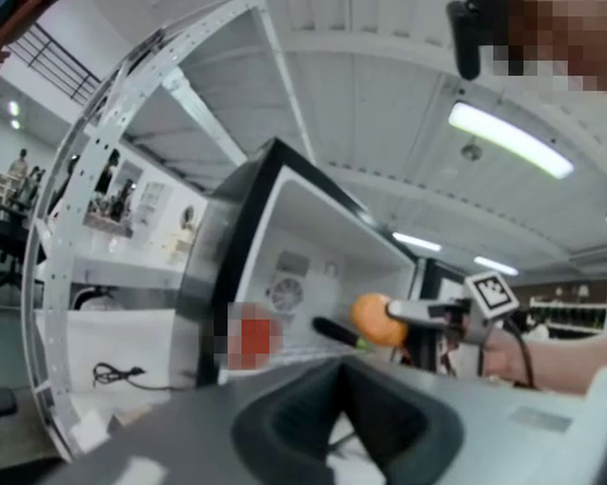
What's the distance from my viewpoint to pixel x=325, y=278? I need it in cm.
50.3

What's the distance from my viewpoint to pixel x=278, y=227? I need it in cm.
41.4

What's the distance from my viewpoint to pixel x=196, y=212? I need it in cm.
399.1

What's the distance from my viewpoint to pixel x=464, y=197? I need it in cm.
216.9

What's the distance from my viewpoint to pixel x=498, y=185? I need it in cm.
160.5

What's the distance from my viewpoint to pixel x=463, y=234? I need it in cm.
296.3

